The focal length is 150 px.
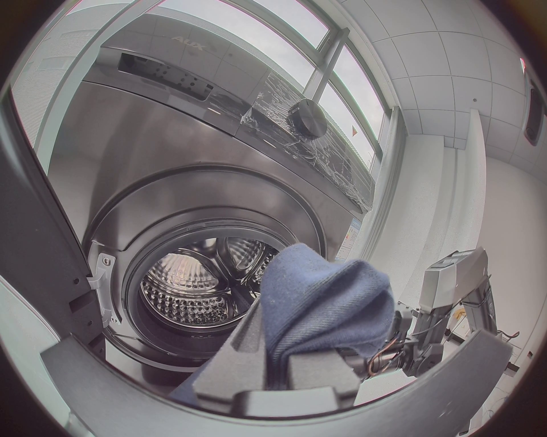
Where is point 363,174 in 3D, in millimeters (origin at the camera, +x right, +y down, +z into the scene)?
(212, -103, 305)

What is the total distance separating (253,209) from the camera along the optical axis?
7.90 inches

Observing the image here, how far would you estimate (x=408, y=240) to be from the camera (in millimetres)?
1681

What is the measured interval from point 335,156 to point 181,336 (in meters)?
0.48

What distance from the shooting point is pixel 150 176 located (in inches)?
4.84

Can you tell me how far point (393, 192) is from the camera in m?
1.86

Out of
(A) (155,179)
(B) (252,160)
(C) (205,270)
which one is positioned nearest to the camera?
(A) (155,179)

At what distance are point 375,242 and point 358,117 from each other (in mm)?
1736

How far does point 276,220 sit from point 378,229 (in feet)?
7.37

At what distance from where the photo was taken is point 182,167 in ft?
0.45

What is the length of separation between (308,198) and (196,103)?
20.0 cm

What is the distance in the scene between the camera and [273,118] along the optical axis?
0.519 feet

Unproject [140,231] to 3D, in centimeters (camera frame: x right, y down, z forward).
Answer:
(-15.2, 1.5, 13.4)

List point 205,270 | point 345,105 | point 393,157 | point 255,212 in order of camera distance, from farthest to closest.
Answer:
point 393,157
point 345,105
point 205,270
point 255,212

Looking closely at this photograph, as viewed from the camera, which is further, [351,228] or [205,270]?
[205,270]

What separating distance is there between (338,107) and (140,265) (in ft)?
5.55

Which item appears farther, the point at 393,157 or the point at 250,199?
the point at 393,157

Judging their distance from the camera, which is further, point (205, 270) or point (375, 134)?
point (375, 134)

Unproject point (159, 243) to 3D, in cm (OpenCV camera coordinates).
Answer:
(-13.3, 3.0, 14.5)

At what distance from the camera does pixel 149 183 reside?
12.5 cm

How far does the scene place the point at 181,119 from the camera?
11.8 cm

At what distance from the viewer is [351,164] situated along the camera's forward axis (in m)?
0.27

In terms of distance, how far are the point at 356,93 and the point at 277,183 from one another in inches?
75.89
